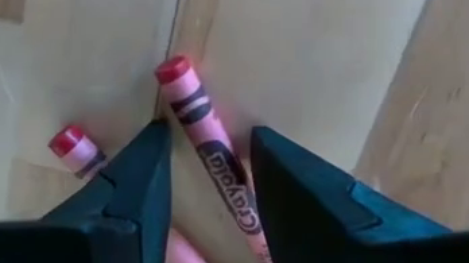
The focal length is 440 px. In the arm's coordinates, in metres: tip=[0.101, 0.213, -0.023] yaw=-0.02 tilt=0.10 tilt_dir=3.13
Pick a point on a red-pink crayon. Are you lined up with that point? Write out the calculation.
Red-pink crayon: at (213, 151)
Going straight down, the gripper lands at: (221, 142)
Offset right in the image ≈ -0.001 m
Offset up in the image ≈ 0.004 m
Image right, in the arm's axes = (cos(yaw), sin(yaw)) = (cos(-0.02), sin(-0.02)) = (1.000, -0.020)
Image up, in the arm's axes = (-sin(yaw), cos(yaw)) = (0.020, 1.000)
Move = offset right × image right + offset up × image up = -0.001 × (1.000, -0.020) + 0.004 × (0.020, 1.000) = (-0.001, 0.004) m
New position = tip + move = (0.101, 0.213) + (-0.001, 0.004) = (0.100, 0.217) m
Distance to move = √((-0.001)² + 0.004²) = 0.004 m
Lined up (within 0.02 m)? 0.004 < 0.02, so yes
